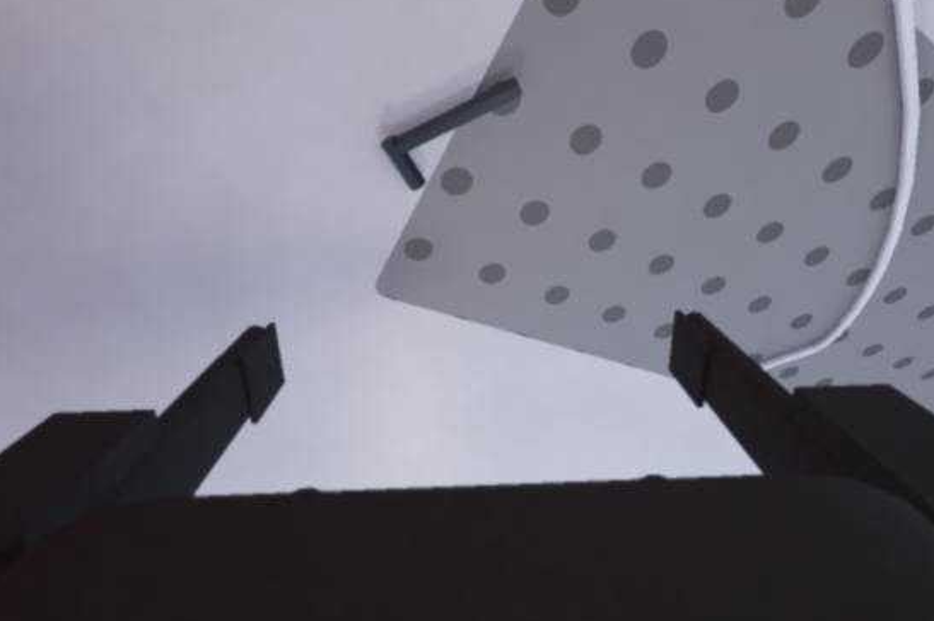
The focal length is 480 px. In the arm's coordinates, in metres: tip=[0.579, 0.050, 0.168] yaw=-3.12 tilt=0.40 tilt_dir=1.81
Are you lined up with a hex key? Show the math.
Hex key: at (443, 127)
Where the gripper would land: (447, 137)
Gap right in the image ≈ -0.003 m
Gap up in the image ≈ 0.009 m
Image right, in the arm's axes = (cos(yaw), sin(yaw)) = (cos(-3.12), sin(-3.12)) = (-1.000, -0.022)
Image up, in the arm's axes = (-sin(yaw), cos(yaw)) = (0.022, -1.000)
Move = gap right × image right + gap up × image up = -0.003 × (-1.000, -0.022) + 0.009 × (0.022, -1.000) = (0.003, -0.009) m
Target = tip + move = (0.579, 0.050) + (0.003, -0.009) = (0.582, 0.041) m
Length of the move = √(0.003² + (-0.009)²) = 0.009 m
Lined up (within 0.02 m)? 0.009 < 0.02, so yes
